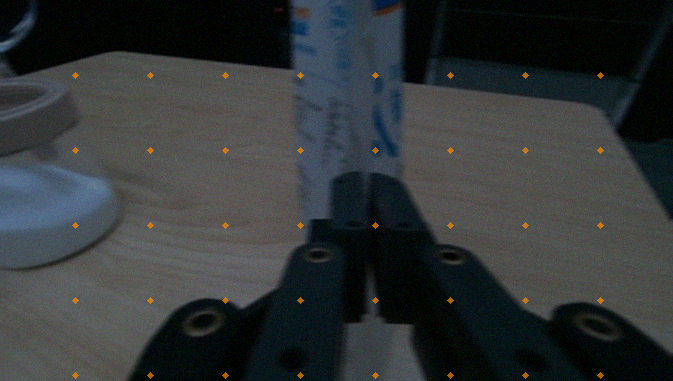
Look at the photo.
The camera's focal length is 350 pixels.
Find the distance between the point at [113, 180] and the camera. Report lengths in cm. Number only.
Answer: 28.9
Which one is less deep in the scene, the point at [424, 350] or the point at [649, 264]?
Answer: point at [424, 350]
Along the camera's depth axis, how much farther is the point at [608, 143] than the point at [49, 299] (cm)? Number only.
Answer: 14.2
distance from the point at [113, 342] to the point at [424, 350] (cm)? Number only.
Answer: 16.7
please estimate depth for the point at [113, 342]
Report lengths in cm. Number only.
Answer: 17.0
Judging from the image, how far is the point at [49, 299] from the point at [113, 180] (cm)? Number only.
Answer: 12.4
